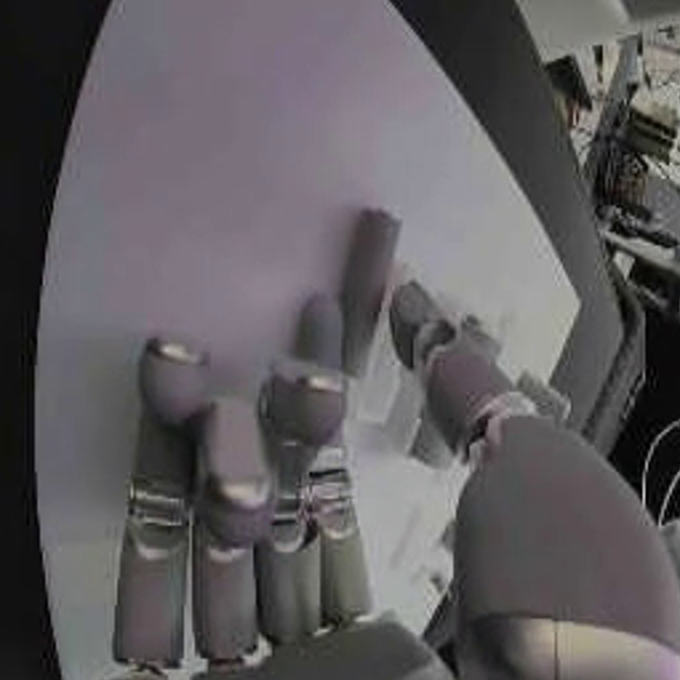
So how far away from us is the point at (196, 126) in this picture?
roughly 3.5 in
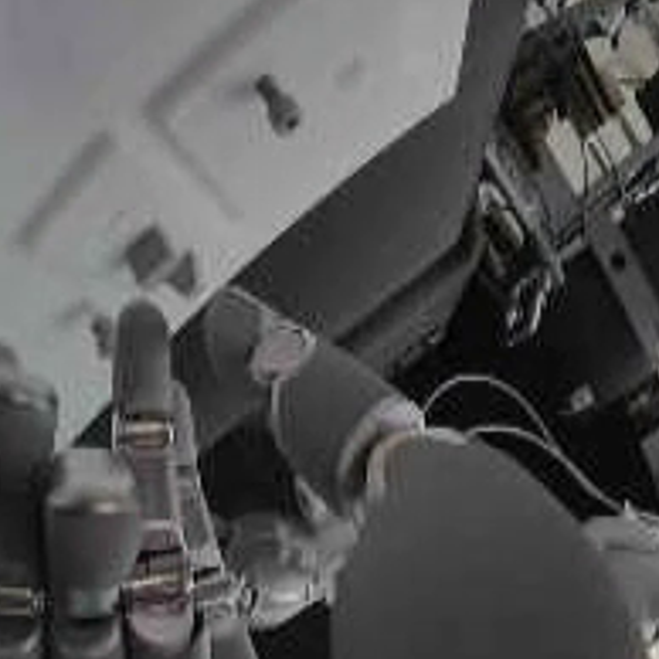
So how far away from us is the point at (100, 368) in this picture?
roughly 11.4 in
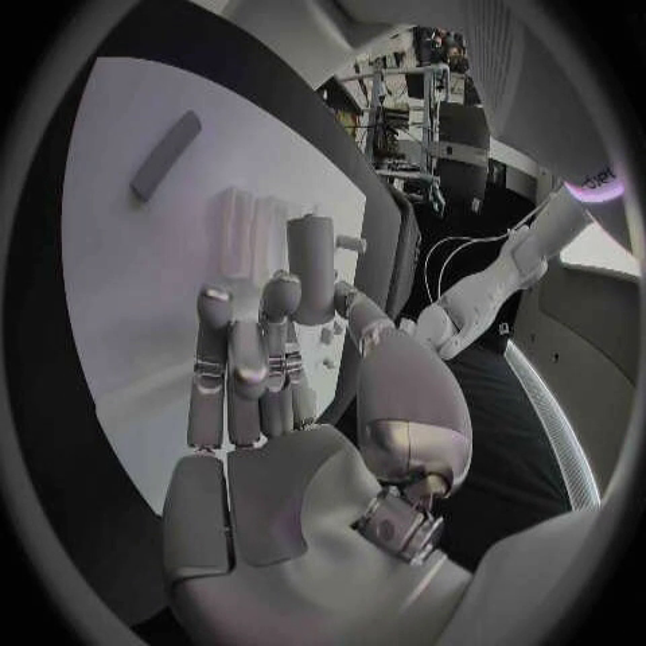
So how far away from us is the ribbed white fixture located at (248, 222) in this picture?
roughly 5.3 in
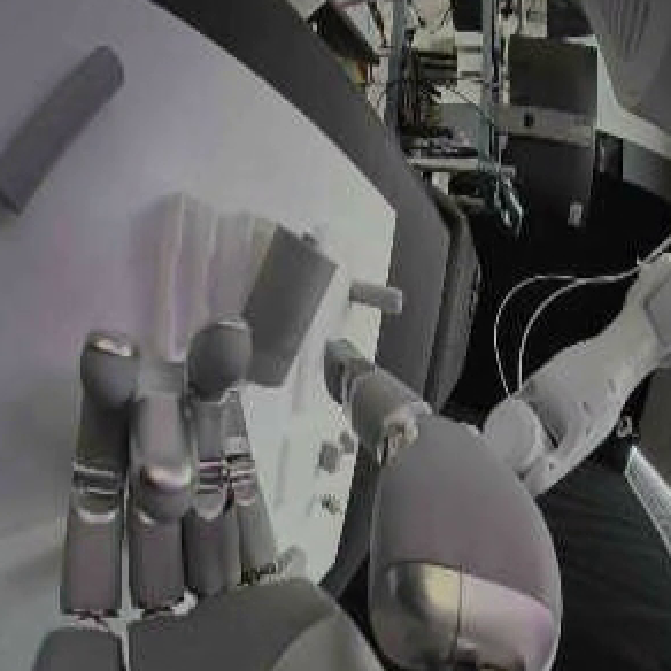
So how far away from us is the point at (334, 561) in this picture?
roughly 15.2 in
